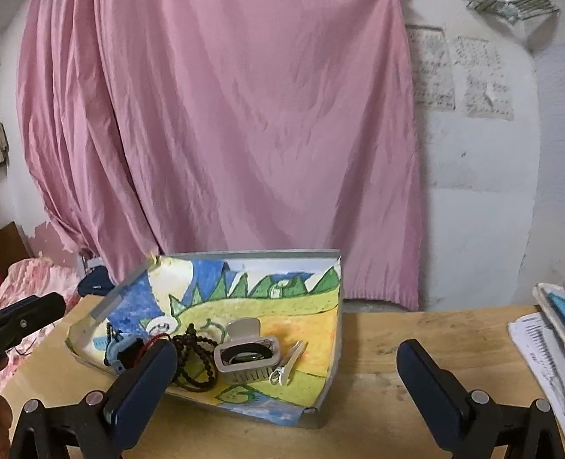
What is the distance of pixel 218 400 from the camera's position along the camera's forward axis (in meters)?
0.176

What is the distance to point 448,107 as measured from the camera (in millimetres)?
624

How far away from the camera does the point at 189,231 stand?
0.924m

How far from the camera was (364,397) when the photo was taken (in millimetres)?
187

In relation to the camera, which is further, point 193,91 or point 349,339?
point 193,91

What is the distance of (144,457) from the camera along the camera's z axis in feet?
0.467

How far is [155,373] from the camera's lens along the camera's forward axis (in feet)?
0.250

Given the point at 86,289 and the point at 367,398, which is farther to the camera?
the point at 86,289

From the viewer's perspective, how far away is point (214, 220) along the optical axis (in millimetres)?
936

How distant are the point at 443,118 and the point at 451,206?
0.286 m

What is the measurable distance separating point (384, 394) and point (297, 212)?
0.664 metres

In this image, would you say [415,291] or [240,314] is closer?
[240,314]

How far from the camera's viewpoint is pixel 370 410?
0.174m

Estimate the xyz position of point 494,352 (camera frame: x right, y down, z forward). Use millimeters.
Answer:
(223, 119, 186)

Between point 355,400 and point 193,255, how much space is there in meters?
0.351

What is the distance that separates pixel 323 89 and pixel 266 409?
0.722m

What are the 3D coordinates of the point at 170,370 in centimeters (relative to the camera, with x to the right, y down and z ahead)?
(-4.6, 5.5, 8.8)
